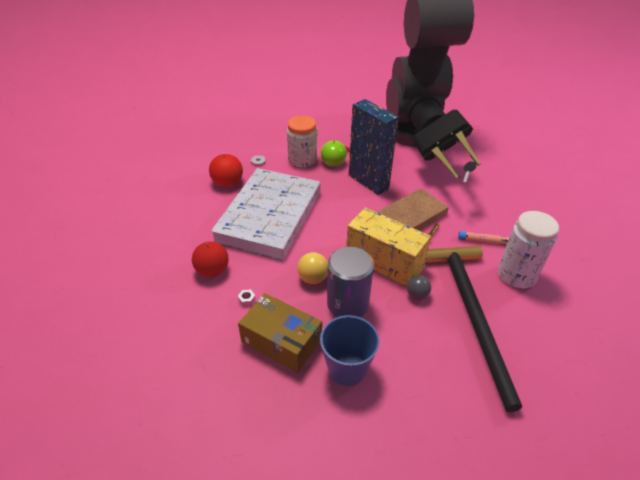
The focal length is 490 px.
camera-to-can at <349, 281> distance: 76.9cm
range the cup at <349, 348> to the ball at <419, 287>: 16.5cm
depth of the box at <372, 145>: 102.2cm
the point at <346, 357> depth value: 78.5cm
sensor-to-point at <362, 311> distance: 83.3cm
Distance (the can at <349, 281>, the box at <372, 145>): 36.8cm
